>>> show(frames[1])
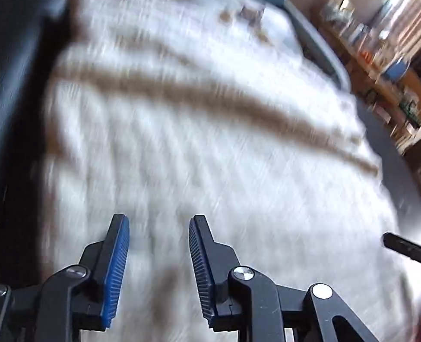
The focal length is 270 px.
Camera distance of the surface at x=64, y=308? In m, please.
0.059
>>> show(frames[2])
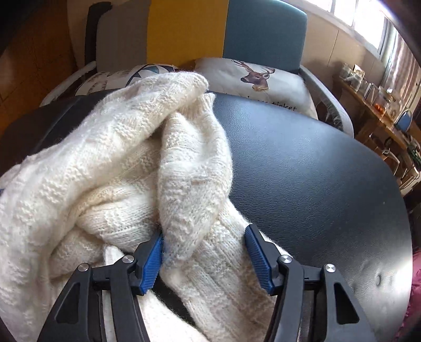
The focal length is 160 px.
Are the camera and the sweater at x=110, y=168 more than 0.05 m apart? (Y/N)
Y
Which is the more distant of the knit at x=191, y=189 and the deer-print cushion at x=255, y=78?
deer-print cushion
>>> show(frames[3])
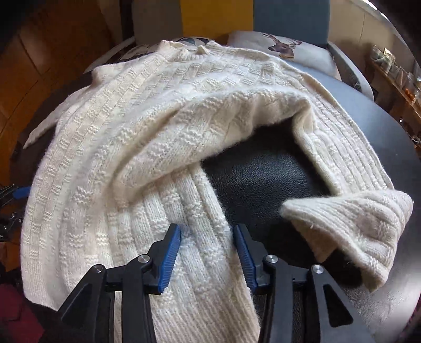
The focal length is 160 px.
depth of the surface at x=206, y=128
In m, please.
0.132
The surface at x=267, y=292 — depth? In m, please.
0.061
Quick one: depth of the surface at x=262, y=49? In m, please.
0.429
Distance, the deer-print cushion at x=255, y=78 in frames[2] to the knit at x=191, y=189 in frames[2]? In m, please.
0.559
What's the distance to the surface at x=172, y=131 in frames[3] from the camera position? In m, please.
0.131
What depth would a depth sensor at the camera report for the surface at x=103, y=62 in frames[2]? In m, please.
0.591
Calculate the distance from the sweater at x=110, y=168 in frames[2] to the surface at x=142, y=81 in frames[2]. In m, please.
0.115
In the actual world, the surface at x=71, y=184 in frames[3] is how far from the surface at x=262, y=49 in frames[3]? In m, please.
0.688
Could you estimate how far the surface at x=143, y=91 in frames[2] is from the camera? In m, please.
0.144
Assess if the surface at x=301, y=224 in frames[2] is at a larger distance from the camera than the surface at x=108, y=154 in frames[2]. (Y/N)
Y
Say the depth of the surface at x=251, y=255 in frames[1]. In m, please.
0.153
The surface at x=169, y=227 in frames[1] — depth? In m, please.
0.134
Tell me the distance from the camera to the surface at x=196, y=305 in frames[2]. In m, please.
0.092
